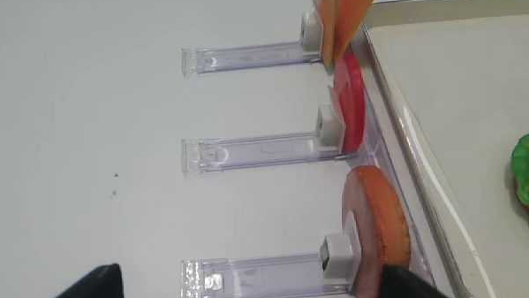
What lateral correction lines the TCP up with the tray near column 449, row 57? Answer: 8.6 inches right
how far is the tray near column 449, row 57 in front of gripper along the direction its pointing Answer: 14.7 inches
